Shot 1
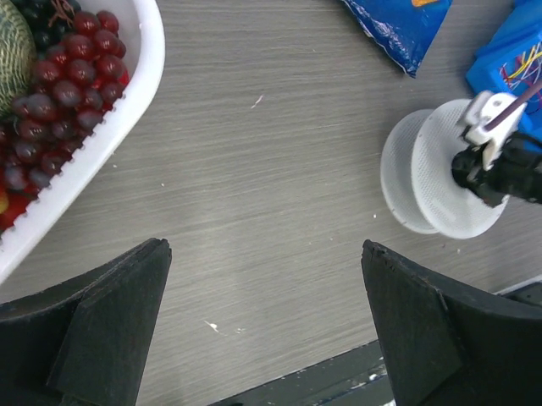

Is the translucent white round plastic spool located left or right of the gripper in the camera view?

right

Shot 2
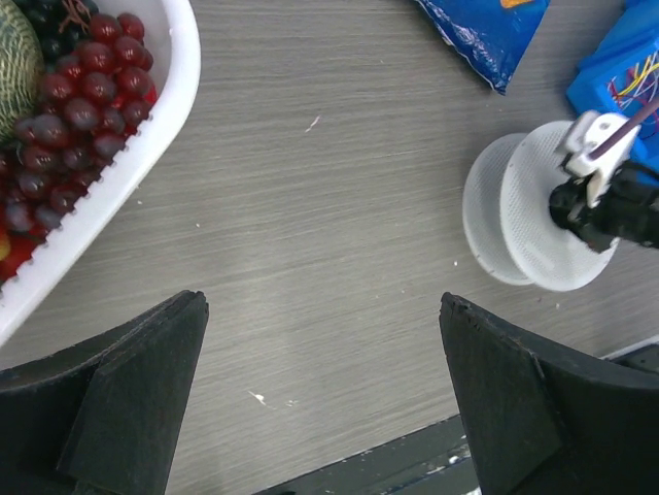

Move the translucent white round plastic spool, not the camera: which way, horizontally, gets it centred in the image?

left

